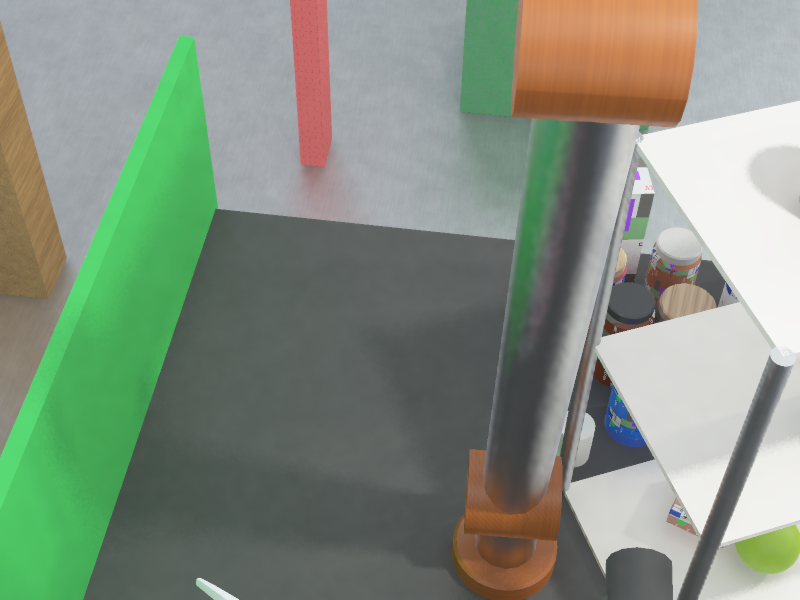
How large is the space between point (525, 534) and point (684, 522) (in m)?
0.243

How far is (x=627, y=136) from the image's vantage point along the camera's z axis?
76.9 cm

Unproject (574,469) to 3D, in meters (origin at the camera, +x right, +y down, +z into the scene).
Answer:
(0.217, 0.211, 1.513)

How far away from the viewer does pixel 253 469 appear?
1508mm

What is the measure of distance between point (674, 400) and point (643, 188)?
1.362 ft

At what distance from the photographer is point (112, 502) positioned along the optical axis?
4.790 feet

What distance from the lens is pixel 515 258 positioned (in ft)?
3.030

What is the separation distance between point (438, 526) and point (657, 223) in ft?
5.765

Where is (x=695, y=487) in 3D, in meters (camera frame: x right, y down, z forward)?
(0.282, 0.179, 1.160)

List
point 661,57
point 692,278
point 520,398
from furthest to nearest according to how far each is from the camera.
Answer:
1. point 692,278
2. point 520,398
3. point 661,57

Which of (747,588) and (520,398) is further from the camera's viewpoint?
(747,588)

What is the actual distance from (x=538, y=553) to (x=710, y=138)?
21.76 inches

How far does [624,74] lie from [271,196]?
2438 mm

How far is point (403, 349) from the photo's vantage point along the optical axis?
1638 mm

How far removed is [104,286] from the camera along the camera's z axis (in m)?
1.343

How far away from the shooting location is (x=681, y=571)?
141.3 cm

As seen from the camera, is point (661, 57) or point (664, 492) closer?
point (661, 57)

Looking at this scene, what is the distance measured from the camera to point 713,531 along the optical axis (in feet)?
3.543

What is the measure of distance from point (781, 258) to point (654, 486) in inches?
22.75

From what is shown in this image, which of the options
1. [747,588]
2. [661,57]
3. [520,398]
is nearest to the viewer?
[661,57]

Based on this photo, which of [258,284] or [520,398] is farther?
[258,284]

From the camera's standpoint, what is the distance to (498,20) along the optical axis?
3078 mm

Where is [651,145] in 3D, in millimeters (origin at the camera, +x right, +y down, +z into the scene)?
(220, -135, 1064)
